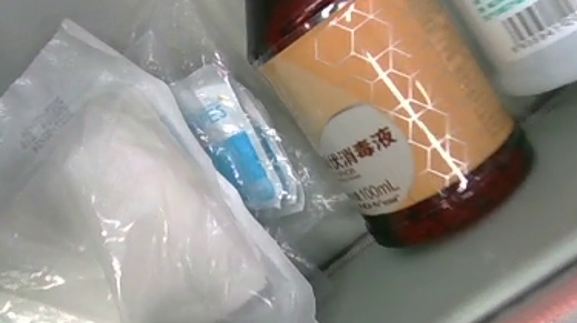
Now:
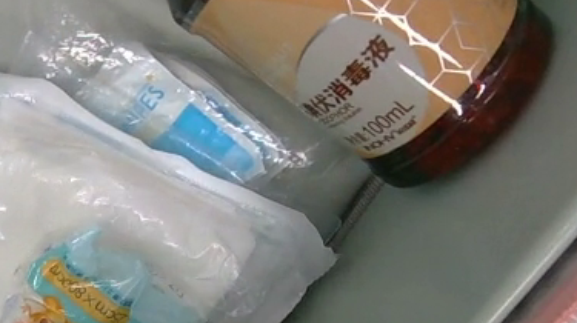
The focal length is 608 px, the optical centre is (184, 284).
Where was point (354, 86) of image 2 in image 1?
[359, 158]
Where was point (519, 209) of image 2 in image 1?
[451, 286]
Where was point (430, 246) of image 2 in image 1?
[385, 297]
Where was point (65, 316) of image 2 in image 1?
moved
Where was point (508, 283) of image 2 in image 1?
out of view
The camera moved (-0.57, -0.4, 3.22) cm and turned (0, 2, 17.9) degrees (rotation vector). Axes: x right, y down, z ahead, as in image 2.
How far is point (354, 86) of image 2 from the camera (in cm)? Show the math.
Same point in image 1: (359, 158)
Lens distortion: small
Corrected for the turn = (359, 158) rotated by (0, -2, -17.9) degrees = (290, 115)
Parallax in x = 290 - 354 = -64 px
Pixels from centre = 290 - 184 = 106 px
Depth = (focal length * move right - pixels from centre * move ahead) / parallax = (608 * (-0.57) - 106 * 3.22) / (-64) = (-346.56 - 341.32) / (-64) = -687.88 / (-64) = 10.7 cm
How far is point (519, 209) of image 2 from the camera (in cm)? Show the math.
Same point in image 1: (451, 286)
Lens distortion: small
Corrected for the turn = (451, 286) rotated by (0, -2, -17.9) degrees = (414, 208)
Parallax in x = 414 - 519 = -105 px
Pixels from centre = 414 - 184 = 230 px
Depth = (focal length * move right - pixels from centre * move ahead) / parallax = (608 * (-0.57) - 230 * 3.22) / (-105) = (-346.56 - 740.6) / (-105) = -1087.16 / (-105) = 10.4 cm
